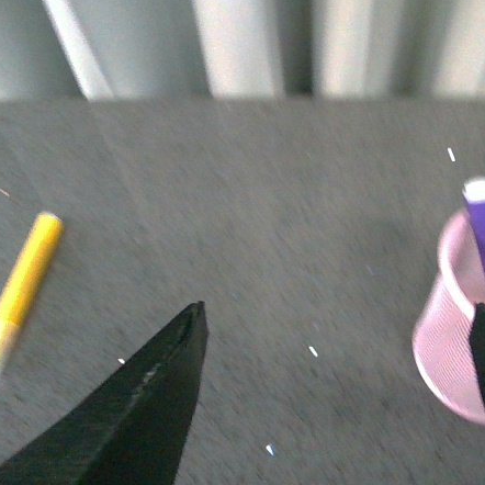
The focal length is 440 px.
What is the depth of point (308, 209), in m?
0.372
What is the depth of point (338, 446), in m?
0.246
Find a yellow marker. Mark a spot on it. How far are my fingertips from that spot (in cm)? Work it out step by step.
Where the fingertips would meet: pixel (331, 320), depth ≈ 10.2 cm
Yellow marker: pixel (3, 326), depth ≈ 29.1 cm
Ahead = object depth − fingertip depth = 29.1 − 10.2 = 18.9 cm
Right of the fingertips ≈ -20.3 cm
Down from the fingertips ≈ 4.4 cm
Distance = √(ahead² + right² + down²) = √(18.9² + (-20.3)² + 4.4²) = 28.1 cm
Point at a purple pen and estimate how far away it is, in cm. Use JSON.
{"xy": [484, 210], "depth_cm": 20.6}
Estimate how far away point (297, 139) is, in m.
0.437
